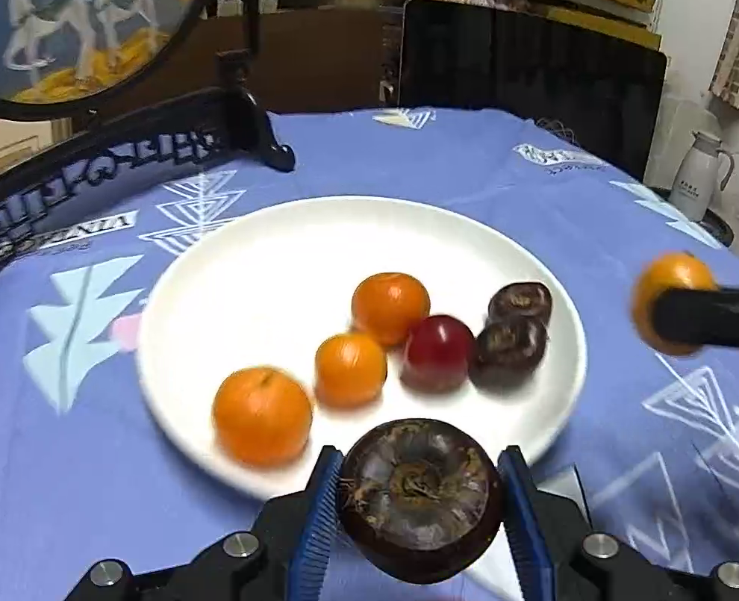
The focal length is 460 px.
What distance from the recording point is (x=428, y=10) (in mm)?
1017

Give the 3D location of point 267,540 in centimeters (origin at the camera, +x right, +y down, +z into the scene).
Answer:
(-2.1, 4.5, 7.8)

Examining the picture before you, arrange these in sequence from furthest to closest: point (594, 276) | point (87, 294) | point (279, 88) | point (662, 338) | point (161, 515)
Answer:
point (279, 88) → point (594, 276) → point (87, 294) → point (161, 515) → point (662, 338)

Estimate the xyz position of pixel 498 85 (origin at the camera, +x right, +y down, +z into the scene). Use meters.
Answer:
(0.352, -0.629, 1.187)

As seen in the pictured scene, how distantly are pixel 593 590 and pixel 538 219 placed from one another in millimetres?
404

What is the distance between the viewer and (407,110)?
692mm

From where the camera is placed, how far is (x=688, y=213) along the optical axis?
1.23m

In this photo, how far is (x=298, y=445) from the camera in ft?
0.64

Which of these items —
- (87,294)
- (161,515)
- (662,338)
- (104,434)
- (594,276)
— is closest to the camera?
(662,338)

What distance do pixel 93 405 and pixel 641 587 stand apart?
27.5 cm

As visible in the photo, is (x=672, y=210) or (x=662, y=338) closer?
(x=662, y=338)

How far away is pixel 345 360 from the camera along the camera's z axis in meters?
0.22

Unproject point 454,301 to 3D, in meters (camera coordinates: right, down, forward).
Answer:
(0.057, 0.001, 0.308)

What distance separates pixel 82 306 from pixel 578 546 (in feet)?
1.15

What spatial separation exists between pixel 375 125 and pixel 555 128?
3.062ft

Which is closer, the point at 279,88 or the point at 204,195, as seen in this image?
the point at 204,195

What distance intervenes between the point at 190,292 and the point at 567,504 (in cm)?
25.4

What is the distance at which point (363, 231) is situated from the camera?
352mm

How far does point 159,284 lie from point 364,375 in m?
0.14

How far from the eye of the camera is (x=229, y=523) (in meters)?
0.19

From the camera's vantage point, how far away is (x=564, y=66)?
1.19 m

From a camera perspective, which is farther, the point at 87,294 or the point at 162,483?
the point at 87,294

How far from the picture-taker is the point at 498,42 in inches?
43.68
